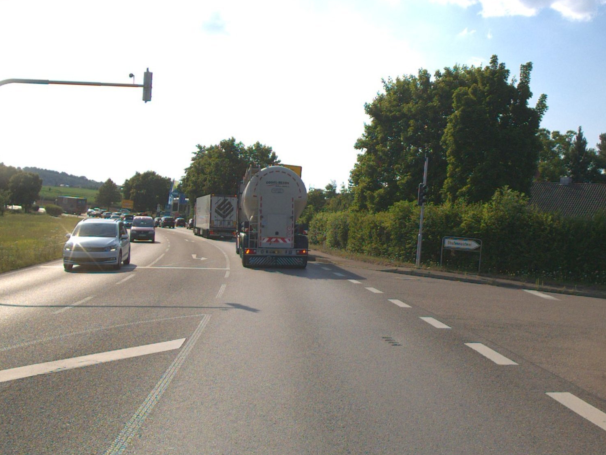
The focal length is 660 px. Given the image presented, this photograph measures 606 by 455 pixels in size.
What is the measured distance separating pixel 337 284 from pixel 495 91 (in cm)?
1671

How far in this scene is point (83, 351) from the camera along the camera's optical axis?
27.1 feet

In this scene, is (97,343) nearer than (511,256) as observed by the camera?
Yes

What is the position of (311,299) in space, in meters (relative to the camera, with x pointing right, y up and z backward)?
(0.19, -1.52, -14.74)

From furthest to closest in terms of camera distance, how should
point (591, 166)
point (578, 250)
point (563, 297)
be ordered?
point (591, 166) > point (578, 250) > point (563, 297)

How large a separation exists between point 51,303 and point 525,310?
32.6ft

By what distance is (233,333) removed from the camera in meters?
9.83

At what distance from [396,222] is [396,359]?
22.9 m

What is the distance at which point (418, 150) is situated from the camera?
36.5 m

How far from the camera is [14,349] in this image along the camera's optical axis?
27.4ft

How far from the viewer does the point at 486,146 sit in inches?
1199

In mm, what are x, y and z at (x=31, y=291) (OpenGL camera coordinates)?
(-6347, -1427, -15654)

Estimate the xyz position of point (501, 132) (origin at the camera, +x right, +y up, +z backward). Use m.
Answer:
(9.16, 4.19, -30.04)

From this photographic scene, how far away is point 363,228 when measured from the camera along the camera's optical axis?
3368 cm

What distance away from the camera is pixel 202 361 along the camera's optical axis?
7.63 m

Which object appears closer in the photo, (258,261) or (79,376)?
(79,376)

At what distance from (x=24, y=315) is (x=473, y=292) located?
11771 millimetres

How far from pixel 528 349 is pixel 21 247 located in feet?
79.6

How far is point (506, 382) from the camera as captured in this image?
6.71 m

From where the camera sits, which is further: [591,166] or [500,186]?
[591,166]

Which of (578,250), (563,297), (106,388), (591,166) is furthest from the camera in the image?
(591,166)

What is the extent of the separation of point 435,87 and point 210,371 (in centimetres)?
3239

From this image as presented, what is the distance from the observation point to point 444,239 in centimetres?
2666
